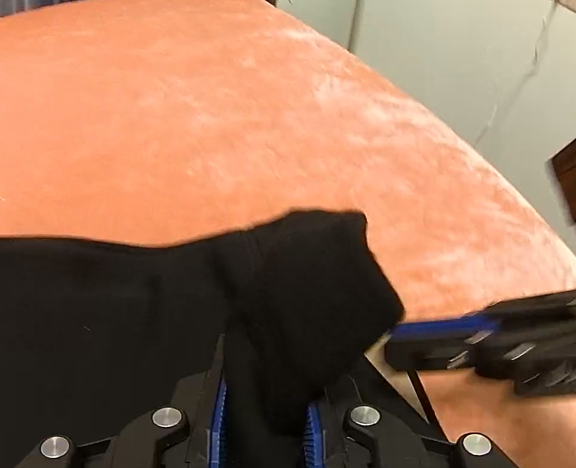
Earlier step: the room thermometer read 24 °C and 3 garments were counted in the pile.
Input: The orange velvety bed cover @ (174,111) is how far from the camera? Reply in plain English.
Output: It's 0.466m away.
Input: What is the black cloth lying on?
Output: The orange surface.
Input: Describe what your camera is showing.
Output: A piece of black fabric is bunched up between gripper fingers over a soft-looking orange surface, with a blurry black and blue device at the right and a pale wall behind.
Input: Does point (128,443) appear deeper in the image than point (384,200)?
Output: no
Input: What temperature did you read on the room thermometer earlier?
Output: The room thermometer read 24 °C.
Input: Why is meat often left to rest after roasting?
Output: Resting lets the juices settle back through the meat so it stays moist when cut.
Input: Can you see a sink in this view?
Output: No, there is no sink in view.
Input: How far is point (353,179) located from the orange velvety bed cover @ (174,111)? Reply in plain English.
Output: That's roughly 0.253m.
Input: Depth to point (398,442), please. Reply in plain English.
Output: 0.066m, roughly.
